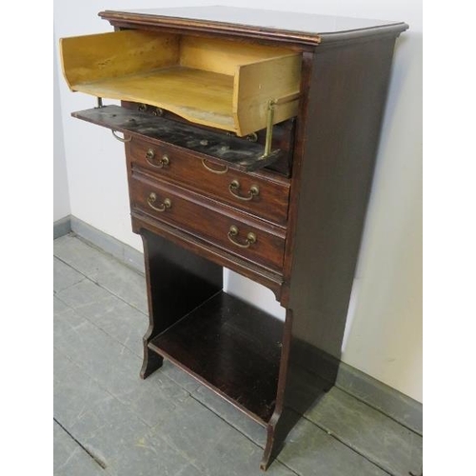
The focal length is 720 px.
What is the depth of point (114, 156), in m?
2.170
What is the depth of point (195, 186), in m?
1.418
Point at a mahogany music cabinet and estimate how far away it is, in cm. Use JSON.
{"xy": [244, 186], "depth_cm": 133.2}
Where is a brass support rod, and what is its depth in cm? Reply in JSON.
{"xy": [269, 128], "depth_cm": 117.5}
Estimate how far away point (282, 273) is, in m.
1.355
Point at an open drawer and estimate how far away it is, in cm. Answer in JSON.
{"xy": [188, 75], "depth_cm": 146.6}
